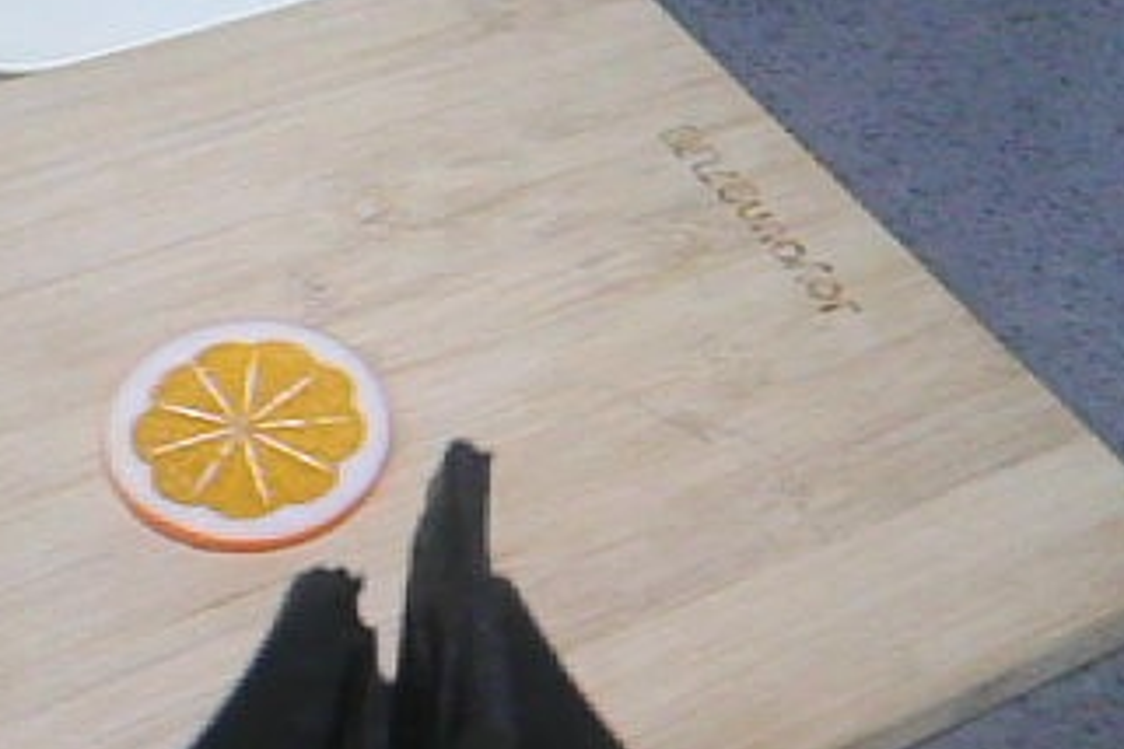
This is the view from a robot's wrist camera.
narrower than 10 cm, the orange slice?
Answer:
Yes
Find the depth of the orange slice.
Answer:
About 34.6 cm
